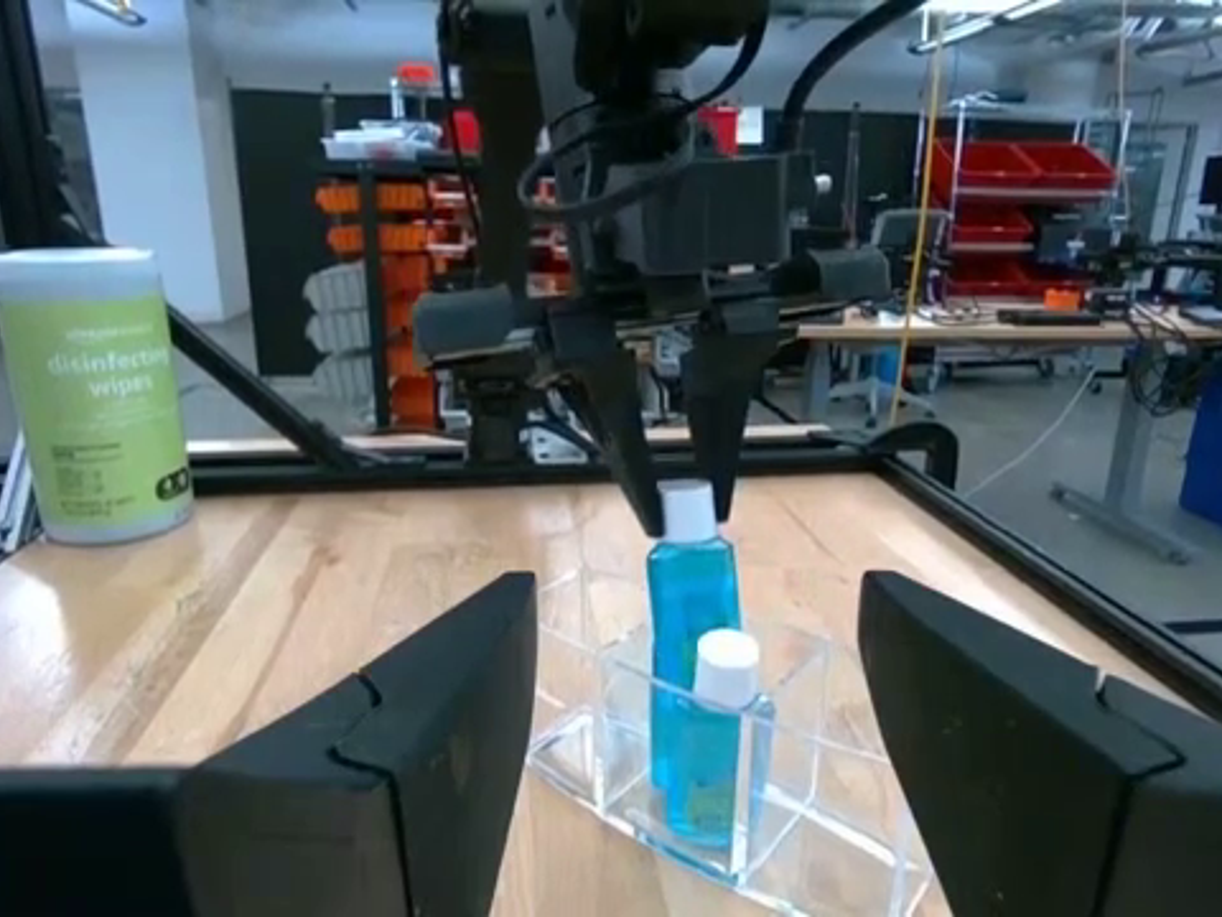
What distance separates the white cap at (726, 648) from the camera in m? About 0.305 m.
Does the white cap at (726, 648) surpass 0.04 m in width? No
